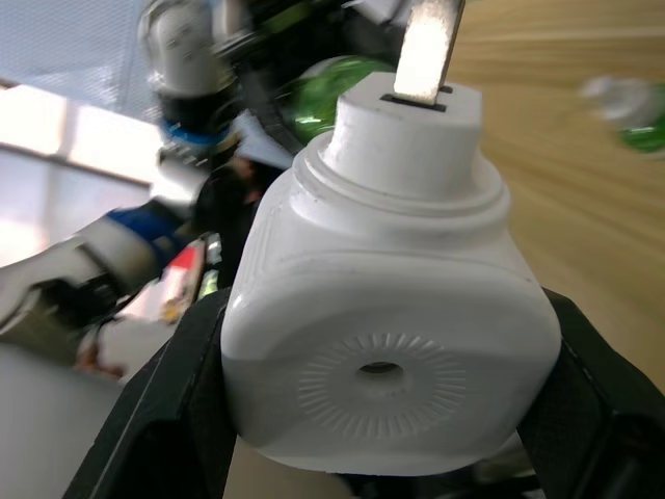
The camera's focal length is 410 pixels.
Question: Quick one: depth of the heater at column 379, row 343 in inches?
Answer: Roughly 2.6 in.

Question: depth from camera for the metal prong at column 426, row 47
Report lengths in inches.
Answer: 2.5 in from the camera.

Question: How far is the heater at column 379, row 343 located from the metal prong at column 426, row 47 in inches?
Answer: It comes to 1.9 in.

Question: Say the depth of point column 368, row 214. Report lengths in inches.
Answer: Approximately 2.4 in.

Question: Tell me the distance from the viewpoint to point column 219, row 426. Report lengths in inches.
Answer: The camera is 2.8 in from point column 219, row 426.

Question: Point column 551, row 400 is how far from the camera in inches?
Answer: Around 2.8 in.

